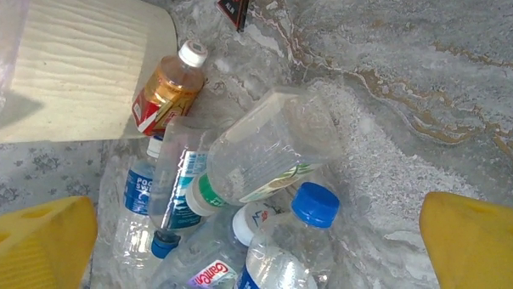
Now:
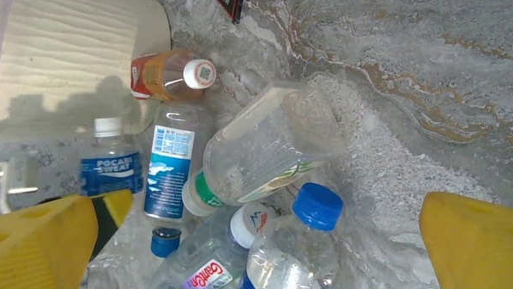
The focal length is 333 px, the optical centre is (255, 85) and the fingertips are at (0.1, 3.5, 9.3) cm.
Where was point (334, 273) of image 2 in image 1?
[329, 269]
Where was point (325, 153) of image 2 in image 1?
[324, 155]
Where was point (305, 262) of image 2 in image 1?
[302, 258]
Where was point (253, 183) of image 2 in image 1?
[254, 183]
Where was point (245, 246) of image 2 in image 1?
[246, 243]
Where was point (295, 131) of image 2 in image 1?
[295, 134]
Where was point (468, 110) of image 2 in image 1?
[457, 113]
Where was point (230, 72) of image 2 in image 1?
[234, 78]
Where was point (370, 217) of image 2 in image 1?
[366, 216]
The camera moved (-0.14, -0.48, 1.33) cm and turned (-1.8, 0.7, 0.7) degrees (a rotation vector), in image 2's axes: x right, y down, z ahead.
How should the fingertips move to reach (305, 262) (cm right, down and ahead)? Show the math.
Same point in image 1: (302, 258)
Lens distortion: small
With the camera's turn undone = (302, 258) rotated by (1.8, -0.7, -0.7) degrees = (299, 244)
Disparity in y = 244 - 262 = -18 px
Pixels from centre = 244 - 85 = 159 px
Depth = (focal length * move down - pixels from centre * move ahead) / disparity = (333 * (-0.48) - 159 * 1.33) / (-18) = (-159.84 - 211.47) / (-18) = -371.31 / (-18) = 20.6 cm
Right of the camera ≈ 3.2 cm
Down from the camera ≈ 11.1 cm
Offset = (right, down, depth) - fingertips = (3.2, 11.1, 20.6) - (0.1, 3.5, 9.3) = (3.1, 7.6, 11.3) cm
Between the fingers? no
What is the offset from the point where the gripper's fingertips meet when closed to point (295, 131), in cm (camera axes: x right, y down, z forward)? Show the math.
Same point in image 1: (295, 134)
Lens distortion: small
With the camera's turn undone = (295, 134) rotated by (1.8, -0.7, -0.7) degrees = (291, 123)
Disparity in y = 123 - 131 = -8 px, too small to triangulate
Depth by eye ≈ 21.1 cm
Right of the camera = (x - centre x) * depth / focal length = (295 - 255) * 21.1 / 333 = 2.5 cm
Down from the camera = (y - centre y) * depth / focal length = (131 - 85) * 21.1 / 333 = 2.9 cm
Offset = (right, down, depth) - fingertips = (2.5, 2.9, 21.1) - (0.1, 3.5, 9.3) = (2.4, -0.6, 11.8) cm
Between the fingers? no
